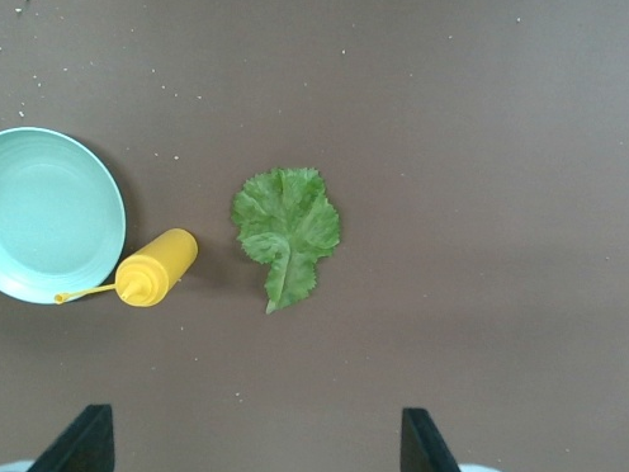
In the photo, the yellow squeeze bottle near (146,275) is found to the left of the gripper.
Right now, the green lettuce leaf is 0.393 meters from the gripper tips.
Depth-wise, along the approach, the yellow squeeze bottle near (146,275) lies in front of the fingers by 0.259 meters.
